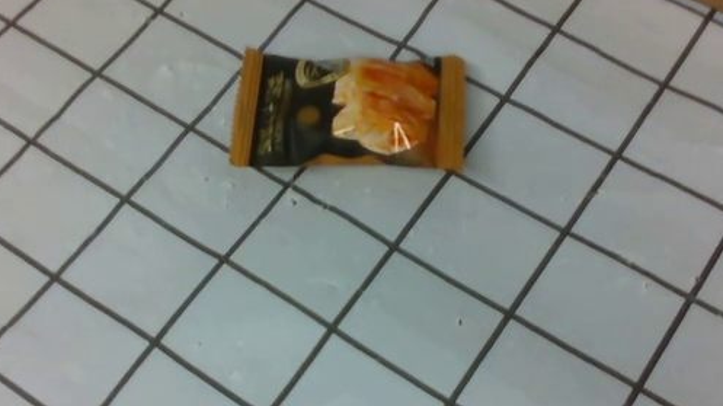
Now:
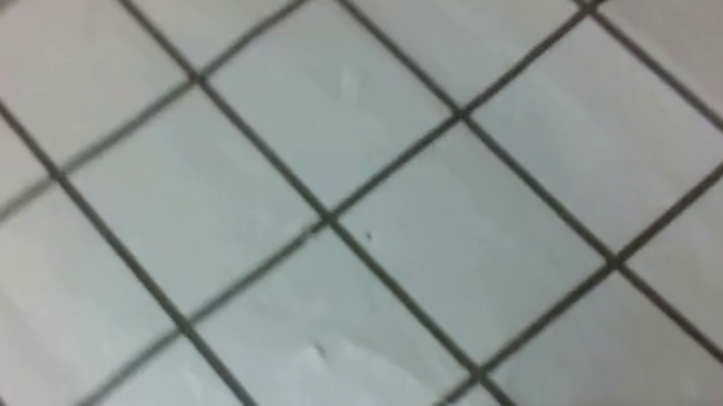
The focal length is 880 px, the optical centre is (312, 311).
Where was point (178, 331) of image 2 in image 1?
[92, 76]
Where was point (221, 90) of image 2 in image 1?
out of view
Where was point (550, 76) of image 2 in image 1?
out of view
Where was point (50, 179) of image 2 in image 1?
[6, 26]
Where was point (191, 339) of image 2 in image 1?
[100, 77]
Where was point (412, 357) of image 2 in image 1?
[216, 59]
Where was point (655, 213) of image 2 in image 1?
out of view
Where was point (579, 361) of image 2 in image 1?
[299, 42]
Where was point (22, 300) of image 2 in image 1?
[6, 81]
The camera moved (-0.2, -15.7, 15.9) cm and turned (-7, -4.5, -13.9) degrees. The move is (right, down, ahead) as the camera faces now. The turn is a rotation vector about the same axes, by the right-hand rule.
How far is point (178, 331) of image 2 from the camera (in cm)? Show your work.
Same point in image 1: (92, 76)
Lens distortion: small
Without the rotation = (92, 76) rotated by (7, 4.5, 13.9) degrees = (233, -78)
Disparity in y = -78 - 331 = -409 px
Pixels from centre = -78 - 311 = -389 px
Depth = (focal length * move down - pixels from centre * move ahead) / disparity = (880 * (-15.7) - (-389) * 15.9) / (-409) = (-13816 - (-6185.1)) / (-409) = -7630.9 / (-409) = 18.7 cm
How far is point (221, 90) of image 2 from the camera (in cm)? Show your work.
Same point in image 1: out of view, so can't triangulate
Depth ~ 20.8 cm
